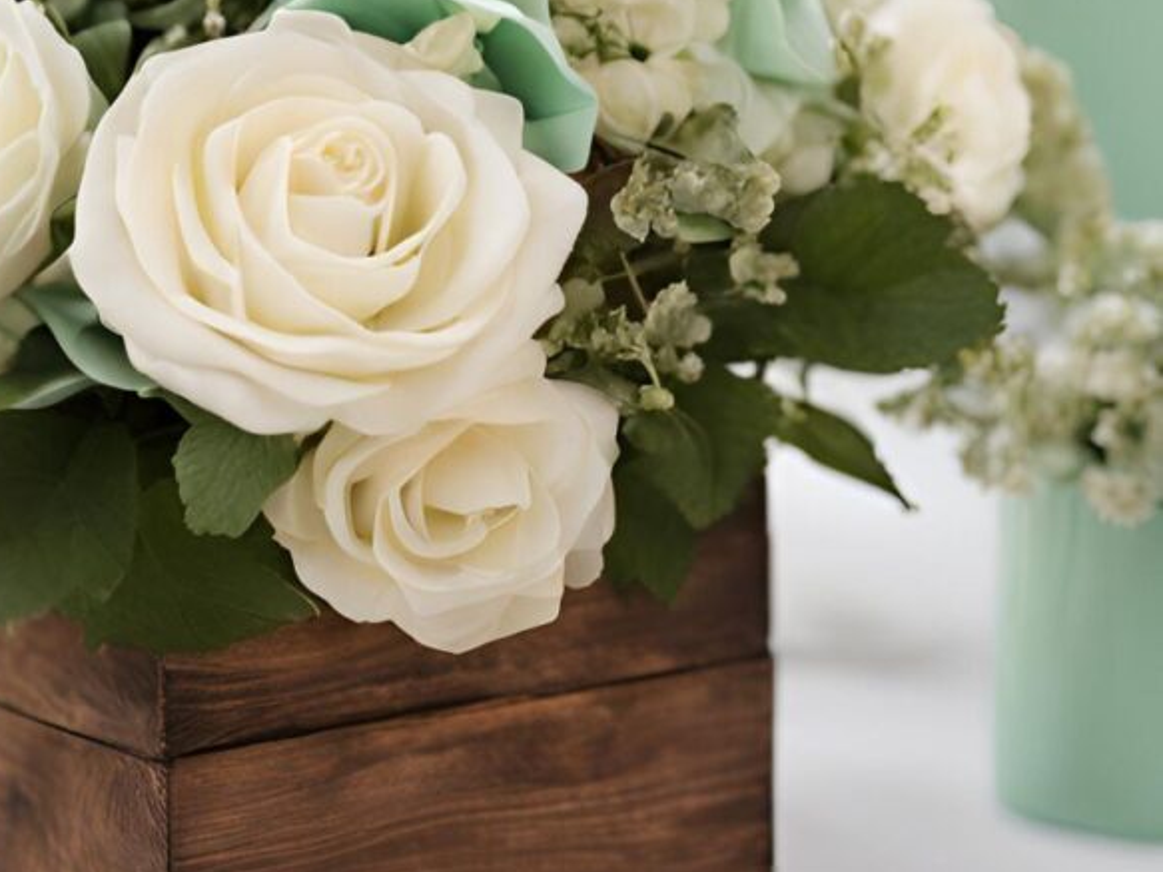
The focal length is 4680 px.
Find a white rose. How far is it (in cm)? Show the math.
Position in the image: (318, 230)
Endpoints: (80, 194), (559, 268)
Size in pixels = √((559 - 80)² + (268 - 194)²) = 485 px
Real size ≈ 7.8 cm
Depth = focal length · real size / size in pixels = 4680 · 7.8 / 485 = 75.3 cm
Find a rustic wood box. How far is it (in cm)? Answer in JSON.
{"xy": [290, 821], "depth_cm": 82.1}
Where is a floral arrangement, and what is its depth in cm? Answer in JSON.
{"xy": [288, 112], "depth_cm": 76.8}
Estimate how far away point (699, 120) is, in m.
0.831
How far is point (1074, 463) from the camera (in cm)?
90.3
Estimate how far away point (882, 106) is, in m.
0.874
